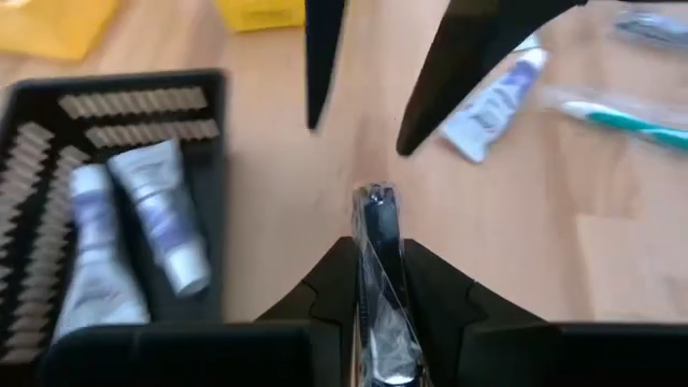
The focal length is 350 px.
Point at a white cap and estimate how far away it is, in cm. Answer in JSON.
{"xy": [185, 262], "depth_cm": 17.2}
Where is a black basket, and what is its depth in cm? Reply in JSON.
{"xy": [77, 119], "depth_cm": 20.0}
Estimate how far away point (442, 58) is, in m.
0.119
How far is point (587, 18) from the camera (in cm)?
29.2
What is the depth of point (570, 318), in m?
0.188
